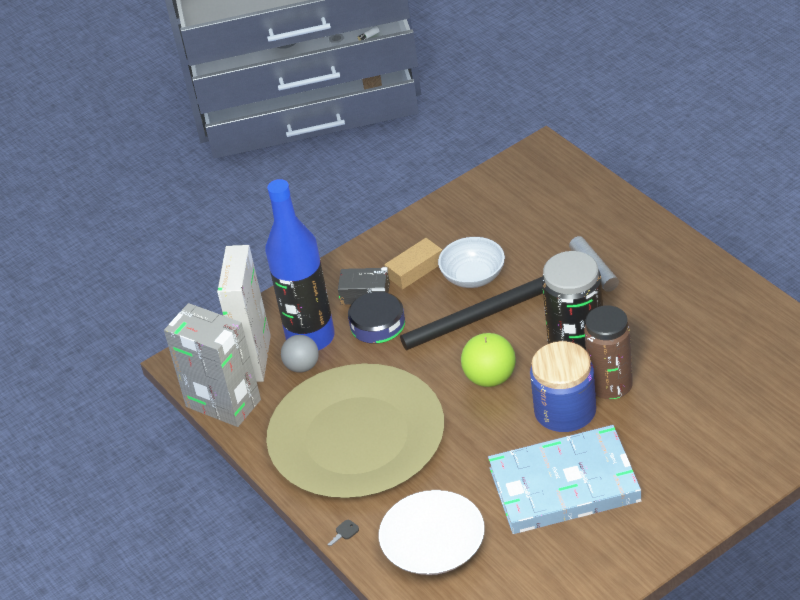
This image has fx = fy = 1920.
- Depth of the key at [345, 531] from the viewer? Report lengths in feet. No need to be exact. Number only.
= 9
- Distance between the jar at [563, 387] and point [423, 368] please
Report lengths in feet. No need to be exact. Number only.
= 1
- Camera distance of point [281, 205]? Report lengths in feet. No need to be exact. Number only.
= 9
- Find the depth of the box at [245, 303]. Report lengths in feet. No need to be exact. Number only.
= 9
- What's the depth of the jar at [563, 387] in this frame? Report lengths in feet. No need to be exact. Number only.
= 9
- The bowl at [431, 532] closer than 6 ft to the lens? (yes/no)
= No.
